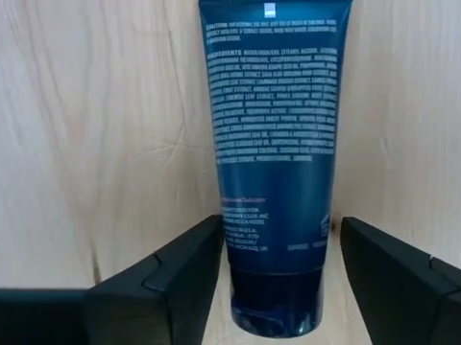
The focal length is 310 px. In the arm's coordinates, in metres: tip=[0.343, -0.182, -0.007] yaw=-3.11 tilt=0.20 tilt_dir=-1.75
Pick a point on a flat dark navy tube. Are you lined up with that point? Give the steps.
Flat dark navy tube: at (273, 144)
Going straight down, the gripper lands at: (280, 229)
Offset right in the picture ≈ -0.005 m
Offset up in the picture ≈ 0.031 m
Picture right, in the arm's axes = (cos(yaw), sin(yaw)) = (cos(-3.11), sin(-3.11)) = (-1.000, -0.032)
Picture up, in the arm's axes = (-sin(yaw), cos(yaw)) = (0.032, -1.000)
Move = offset right × picture right + offset up × picture up = -0.005 × (-1.000, -0.032) + 0.031 × (0.032, -1.000) = (0.006, -0.031) m
Target = tip + move = (0.343, -0.182) + (0.006, -0.031) = (0.349, -0.213) m
Distance to move = √(0.006² + (-0.031)²) = 0.032 m
Lined up (within 0.02 m)? 0.032 ≥ 0.02, so no
